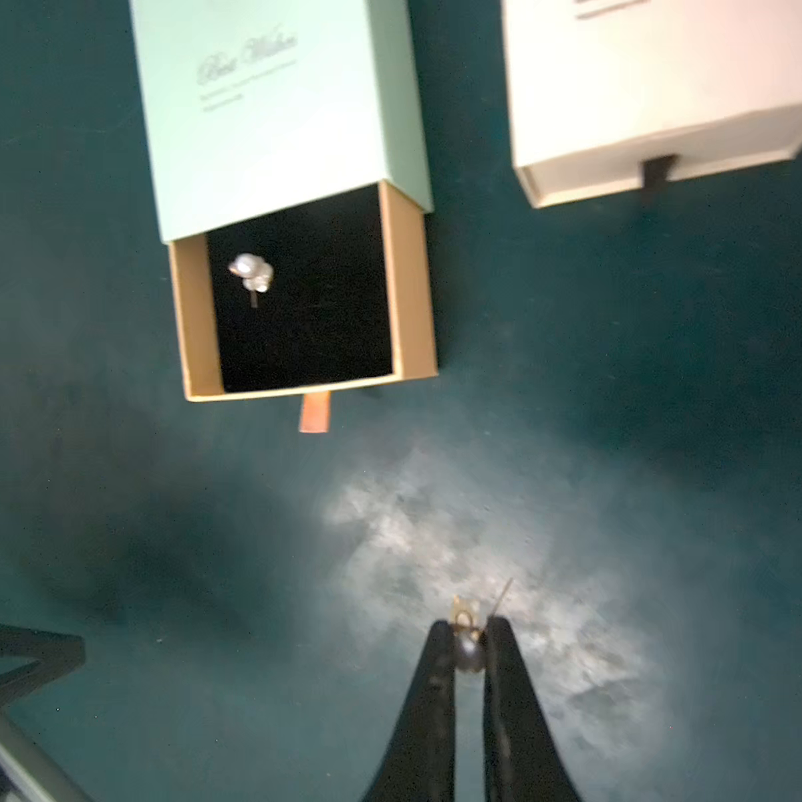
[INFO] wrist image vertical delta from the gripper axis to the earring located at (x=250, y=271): 2.1 inches up
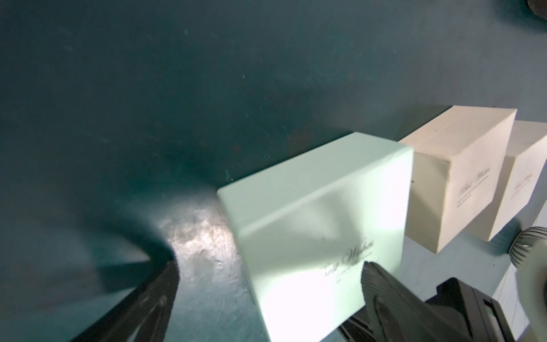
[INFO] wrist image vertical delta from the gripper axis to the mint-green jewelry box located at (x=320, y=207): 1.6 inches up
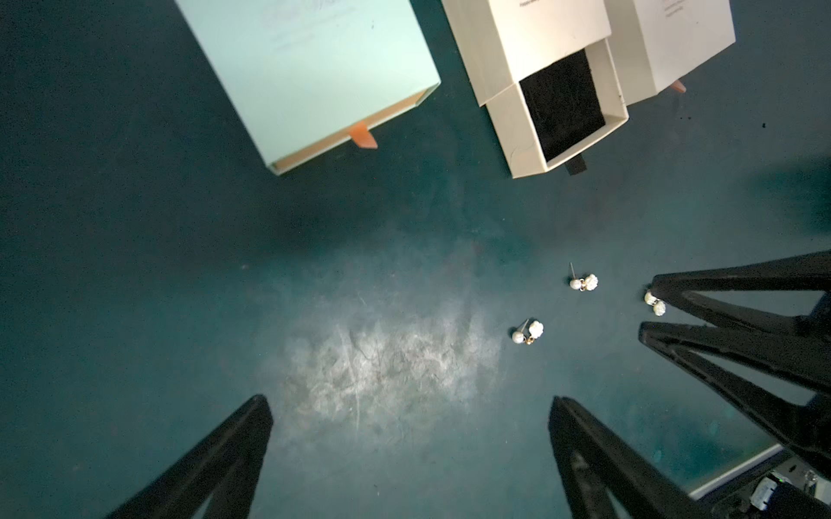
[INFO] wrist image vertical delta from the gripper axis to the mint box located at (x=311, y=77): 3.7 inches up
